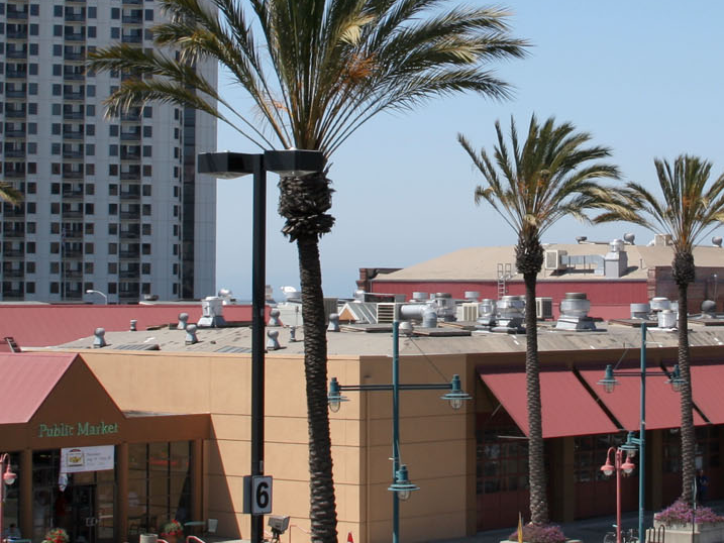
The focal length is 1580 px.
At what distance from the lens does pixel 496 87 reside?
91.1ft

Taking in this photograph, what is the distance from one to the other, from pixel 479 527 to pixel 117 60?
31.1 metres

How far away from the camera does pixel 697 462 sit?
2264 inches

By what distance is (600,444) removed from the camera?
58175 mm

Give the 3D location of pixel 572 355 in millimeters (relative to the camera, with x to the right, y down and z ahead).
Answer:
(7610, 3044, 57242)

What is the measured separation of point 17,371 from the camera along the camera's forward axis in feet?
162

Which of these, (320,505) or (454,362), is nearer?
(320,505)

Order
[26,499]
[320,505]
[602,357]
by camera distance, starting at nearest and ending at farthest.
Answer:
[320,505] → [26,499] → [602,357]

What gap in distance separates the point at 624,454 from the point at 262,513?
1430 inches

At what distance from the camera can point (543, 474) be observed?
48.5 meters

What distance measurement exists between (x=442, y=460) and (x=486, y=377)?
3.29 m

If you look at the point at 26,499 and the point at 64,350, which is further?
the point at 64,350

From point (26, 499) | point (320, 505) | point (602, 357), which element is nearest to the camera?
point (320, 505)

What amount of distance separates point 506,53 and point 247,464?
29237 mm

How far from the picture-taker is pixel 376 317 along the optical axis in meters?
57.9

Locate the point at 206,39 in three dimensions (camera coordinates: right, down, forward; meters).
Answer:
(-2.55, -3.80, 25.82)

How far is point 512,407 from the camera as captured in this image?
174 ft

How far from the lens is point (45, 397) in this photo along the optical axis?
48.1 m

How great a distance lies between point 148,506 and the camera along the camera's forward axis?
174 feet

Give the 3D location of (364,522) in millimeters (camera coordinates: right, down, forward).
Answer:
(84, 7851, 50377)

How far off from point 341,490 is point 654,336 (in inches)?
728

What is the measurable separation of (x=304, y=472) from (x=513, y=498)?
26.4ft
